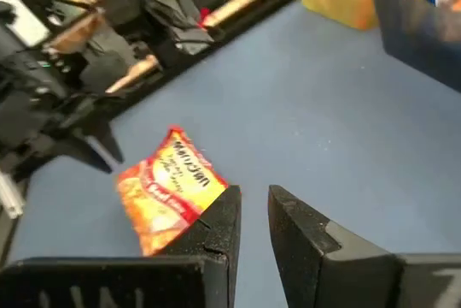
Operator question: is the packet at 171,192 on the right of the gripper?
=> no
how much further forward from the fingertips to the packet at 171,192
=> about 0.163 metres
